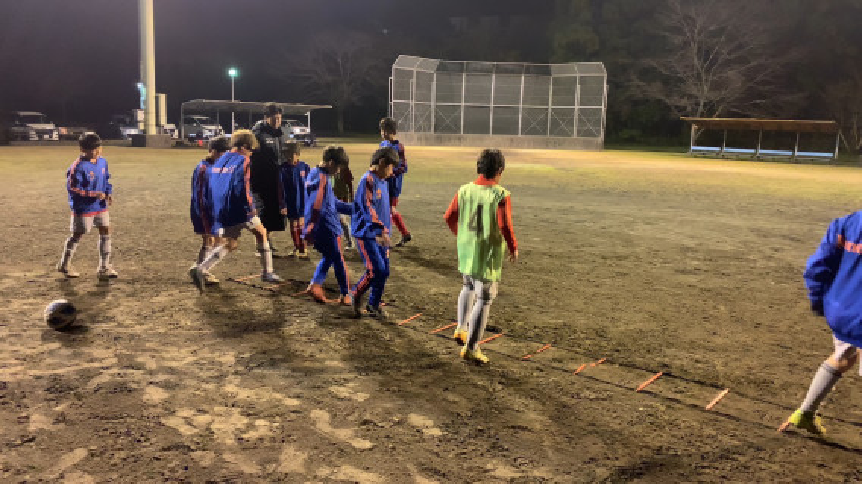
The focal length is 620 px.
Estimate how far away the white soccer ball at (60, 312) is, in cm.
465.2
